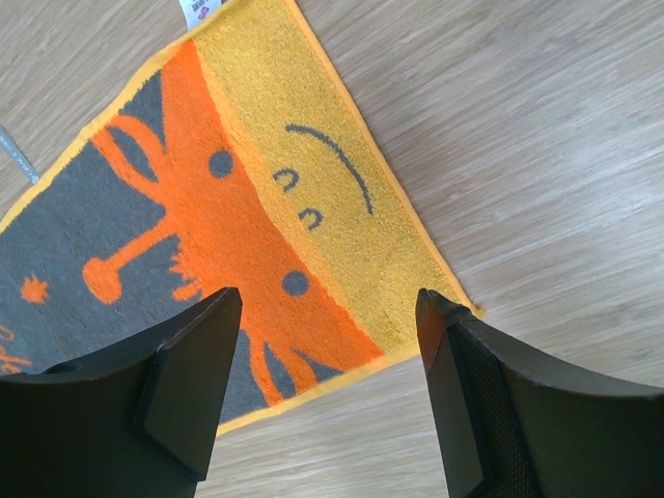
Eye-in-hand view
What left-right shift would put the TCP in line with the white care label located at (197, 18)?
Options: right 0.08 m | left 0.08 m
left 0.08 m
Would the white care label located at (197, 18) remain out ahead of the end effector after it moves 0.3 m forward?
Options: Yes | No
No
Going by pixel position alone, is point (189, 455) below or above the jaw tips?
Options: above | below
below
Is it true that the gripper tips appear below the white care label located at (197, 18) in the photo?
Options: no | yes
yes
